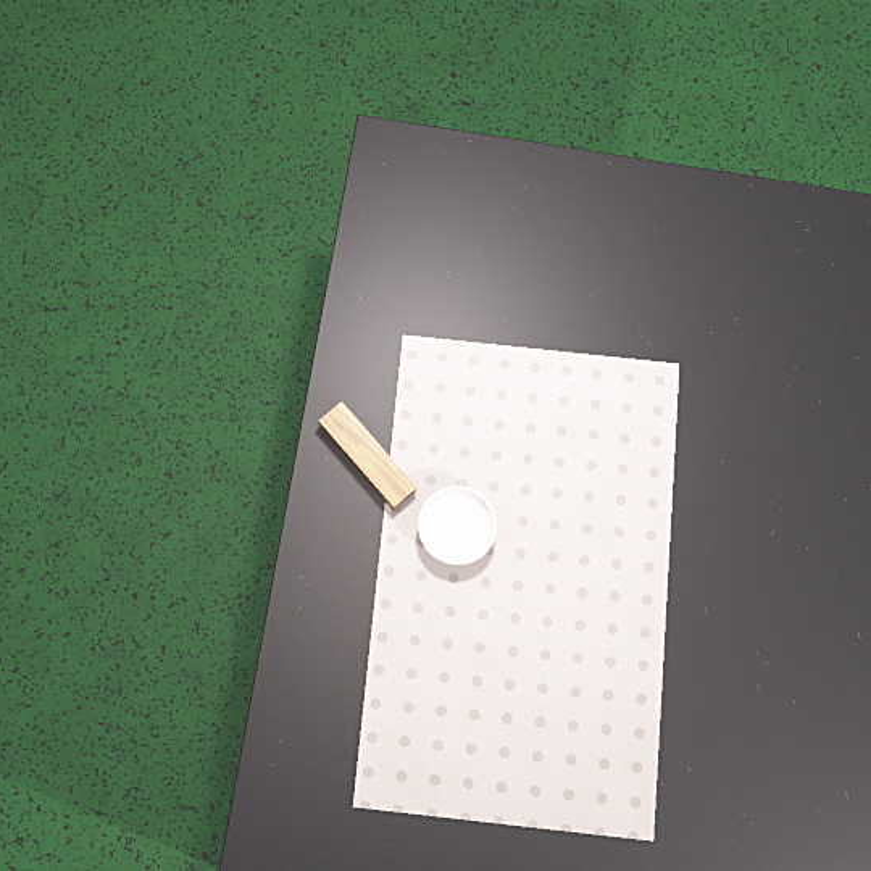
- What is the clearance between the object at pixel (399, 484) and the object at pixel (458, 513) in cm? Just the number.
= 2
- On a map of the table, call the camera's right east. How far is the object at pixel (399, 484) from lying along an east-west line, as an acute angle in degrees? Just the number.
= 49
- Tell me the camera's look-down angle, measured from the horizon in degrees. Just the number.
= 78
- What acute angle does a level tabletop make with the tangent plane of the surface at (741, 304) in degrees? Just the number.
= 0
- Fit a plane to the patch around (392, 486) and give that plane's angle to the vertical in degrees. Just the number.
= 89
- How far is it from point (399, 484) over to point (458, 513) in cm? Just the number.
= 7
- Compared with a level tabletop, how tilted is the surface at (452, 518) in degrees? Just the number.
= 1
